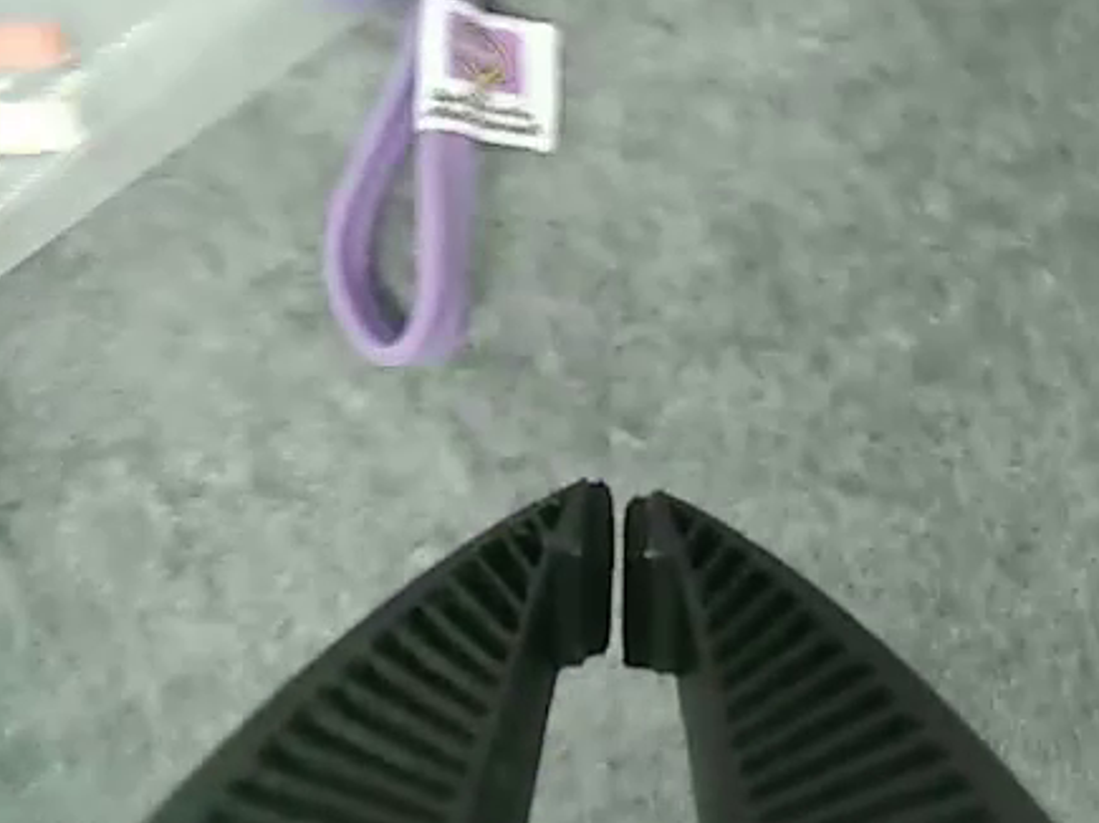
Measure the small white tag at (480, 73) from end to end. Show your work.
Physical size ≈ 3.1 cm
Edges: (417, 70), (558, 77)
Size in the image = √((558 - 417)² + (77 - 70)²) = 141 px
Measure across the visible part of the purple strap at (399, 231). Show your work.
Physical size ≈ 7.7 cm
Edges: (392, 365), (412, 12)
Size in the image = √((412 - 392)² + (365 - 12)²) = 354 px
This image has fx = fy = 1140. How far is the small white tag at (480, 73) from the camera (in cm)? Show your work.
Depth = focal length × physical size / size in the image = 1140 × 3.1 / 141 = 25.1 cm
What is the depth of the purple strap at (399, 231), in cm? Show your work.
Depth = focal length × physical size / size in the image = 1140 × 7.7 / 354 = 24.8 cm
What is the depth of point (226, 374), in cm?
25.8
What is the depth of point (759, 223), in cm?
24.8
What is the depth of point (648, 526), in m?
0.121
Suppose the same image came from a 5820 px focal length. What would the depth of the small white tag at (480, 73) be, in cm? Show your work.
Depth = focal length × physical size / size in the image = 5820 × 3.1 / 141 = 128.0 cm
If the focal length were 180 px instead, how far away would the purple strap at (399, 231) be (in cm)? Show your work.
Depth = focal length × physical size / size in the image = 180 × 7.7 / 354 = 3.9 cm
